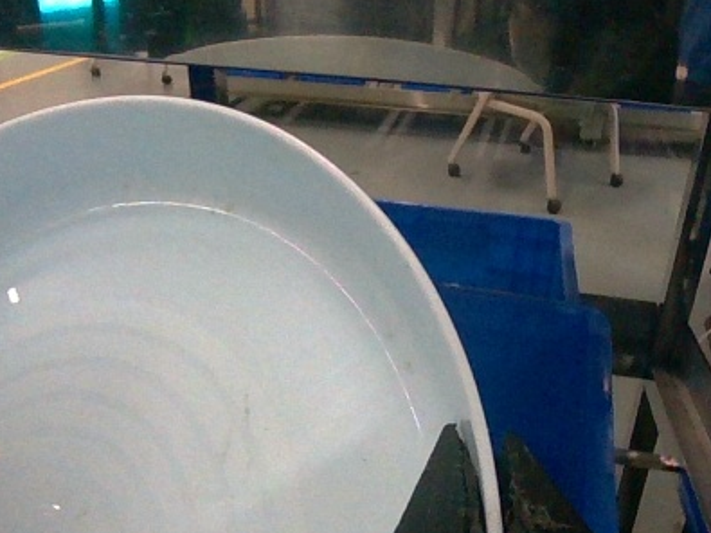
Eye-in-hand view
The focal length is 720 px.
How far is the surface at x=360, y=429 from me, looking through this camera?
Somewhere near 11.0 cm.
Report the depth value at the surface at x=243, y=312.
Maybe 12.8 cm.
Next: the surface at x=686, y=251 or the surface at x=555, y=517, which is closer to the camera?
The surface at x=555, y=517.
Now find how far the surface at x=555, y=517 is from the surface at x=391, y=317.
My estimate is 4.0 cm.
